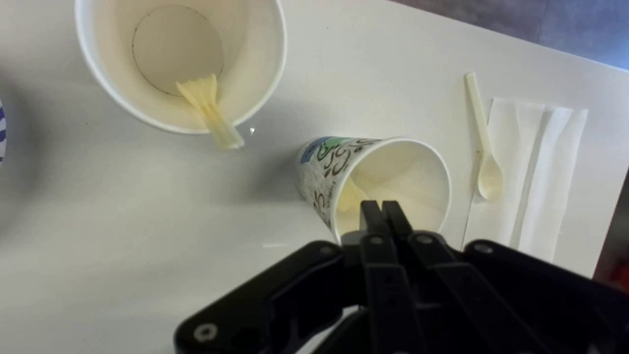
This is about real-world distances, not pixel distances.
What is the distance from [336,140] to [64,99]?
7.30 inches

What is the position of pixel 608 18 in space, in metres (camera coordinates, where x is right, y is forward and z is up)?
(1.310, 1.623, 0.726)

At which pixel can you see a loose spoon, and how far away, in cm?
(475, 105), 36.6 cm

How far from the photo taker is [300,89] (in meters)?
0.299

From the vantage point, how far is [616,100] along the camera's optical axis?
0.457 metres

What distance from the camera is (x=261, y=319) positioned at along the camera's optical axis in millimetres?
90

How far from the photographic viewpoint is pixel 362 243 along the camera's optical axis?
12.6 cm

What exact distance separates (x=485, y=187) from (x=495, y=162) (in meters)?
0.029

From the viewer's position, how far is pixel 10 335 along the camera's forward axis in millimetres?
266

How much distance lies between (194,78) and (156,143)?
5.7cm

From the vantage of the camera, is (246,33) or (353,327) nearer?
(353,327)

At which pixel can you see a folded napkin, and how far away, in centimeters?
(541, 167), 43.5 centimeters

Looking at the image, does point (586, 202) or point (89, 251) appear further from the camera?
point (586, 202)

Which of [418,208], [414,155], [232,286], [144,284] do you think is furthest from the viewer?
[232,286]

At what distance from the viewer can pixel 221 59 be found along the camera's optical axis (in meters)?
0.264

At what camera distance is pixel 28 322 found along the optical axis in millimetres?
268

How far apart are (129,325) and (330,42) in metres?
0.287

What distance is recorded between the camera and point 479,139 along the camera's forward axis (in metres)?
0.387

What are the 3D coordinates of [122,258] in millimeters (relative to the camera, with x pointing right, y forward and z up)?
(-152, 281, -61)
